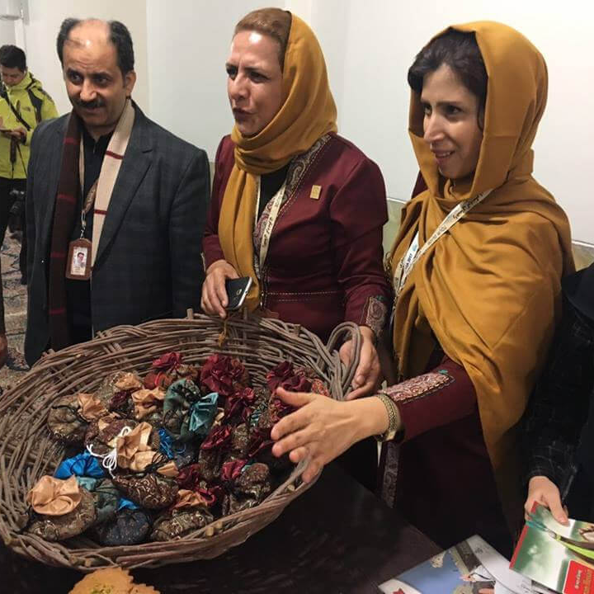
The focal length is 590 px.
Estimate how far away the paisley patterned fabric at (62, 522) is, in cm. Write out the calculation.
Endpoints: (29, 530), (95, 495)
True size ≈ 10.0 cm
Apparent size = √((95 − 29)² + (530 − 495)²) = 75 px
Distance from the camera = focal length × true size / apparent size = 590 × 10.0 / 75 = 78.7 cm
